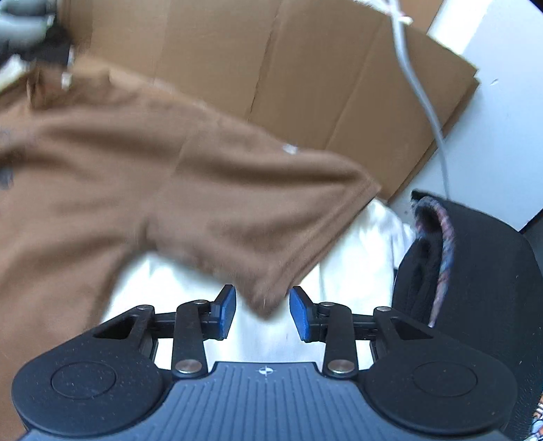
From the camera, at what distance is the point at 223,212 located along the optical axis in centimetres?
23.0

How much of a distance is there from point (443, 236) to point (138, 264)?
0.738ft

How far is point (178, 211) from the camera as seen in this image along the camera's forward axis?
8.64 inches

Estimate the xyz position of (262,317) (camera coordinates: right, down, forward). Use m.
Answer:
(-0.006, 0.074, 0.191)

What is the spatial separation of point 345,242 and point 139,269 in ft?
0.630

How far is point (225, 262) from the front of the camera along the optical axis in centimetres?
20.1

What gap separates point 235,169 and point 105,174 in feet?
0.441

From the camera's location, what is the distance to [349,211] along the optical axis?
0.859 ft

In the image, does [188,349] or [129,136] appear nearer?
[188,349]

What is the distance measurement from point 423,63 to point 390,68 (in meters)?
0.040

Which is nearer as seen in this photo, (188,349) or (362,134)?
(188,349)

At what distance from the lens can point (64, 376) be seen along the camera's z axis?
0.129ft

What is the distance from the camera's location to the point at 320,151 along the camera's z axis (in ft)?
1.170

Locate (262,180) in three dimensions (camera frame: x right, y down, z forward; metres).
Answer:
(-0.009, -0.041, 0.264)

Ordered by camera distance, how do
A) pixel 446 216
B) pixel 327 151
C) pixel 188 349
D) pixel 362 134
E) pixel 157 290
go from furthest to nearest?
pixel 327 151 → pixel 362 134 → pixel 157 290 → pixel 446 216 → pixel 188 349

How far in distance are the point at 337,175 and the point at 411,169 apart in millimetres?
113

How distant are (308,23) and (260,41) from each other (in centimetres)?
7.6

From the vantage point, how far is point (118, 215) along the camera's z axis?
19.9cm

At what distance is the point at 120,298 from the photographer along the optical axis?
16.7 centimetres

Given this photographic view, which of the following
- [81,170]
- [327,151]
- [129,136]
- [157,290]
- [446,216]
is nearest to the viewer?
[446,216]

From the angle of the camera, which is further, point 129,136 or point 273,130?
point 273,130

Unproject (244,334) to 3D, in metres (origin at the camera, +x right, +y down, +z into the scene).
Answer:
(-0.020, 0.084, 0.179)

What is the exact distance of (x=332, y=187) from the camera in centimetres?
27.4
